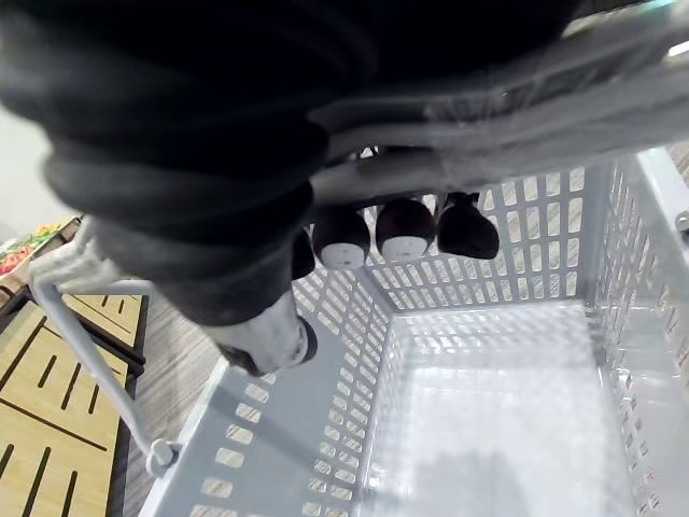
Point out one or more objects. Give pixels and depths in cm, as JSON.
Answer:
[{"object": "basket", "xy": [516, 227], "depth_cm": 25.2}]

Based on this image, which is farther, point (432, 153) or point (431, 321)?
point (431, 321)

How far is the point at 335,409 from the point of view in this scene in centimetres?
28.7

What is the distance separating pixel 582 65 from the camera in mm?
57

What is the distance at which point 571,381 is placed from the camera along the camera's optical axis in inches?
10.84

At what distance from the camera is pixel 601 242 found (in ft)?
0.772

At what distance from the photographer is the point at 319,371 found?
27.4 centimetres

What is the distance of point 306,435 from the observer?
25.5 centimetres

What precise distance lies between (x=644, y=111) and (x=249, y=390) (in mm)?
218

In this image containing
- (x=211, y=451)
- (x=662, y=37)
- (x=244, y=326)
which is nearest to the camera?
(x=662, y=37)

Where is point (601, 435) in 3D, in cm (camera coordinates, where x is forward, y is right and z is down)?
(24.8, 20.3, 12.7)

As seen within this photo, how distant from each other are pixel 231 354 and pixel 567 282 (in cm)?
30.1

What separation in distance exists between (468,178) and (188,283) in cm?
6.9

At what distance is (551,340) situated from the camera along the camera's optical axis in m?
0.296

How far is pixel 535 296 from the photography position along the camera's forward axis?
1.007 feet

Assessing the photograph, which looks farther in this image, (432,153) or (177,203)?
(432,153)

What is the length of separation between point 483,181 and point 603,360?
27.8 centimetres

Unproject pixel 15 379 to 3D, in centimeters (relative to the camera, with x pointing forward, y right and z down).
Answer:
(103.1, -102.3, 34.9)
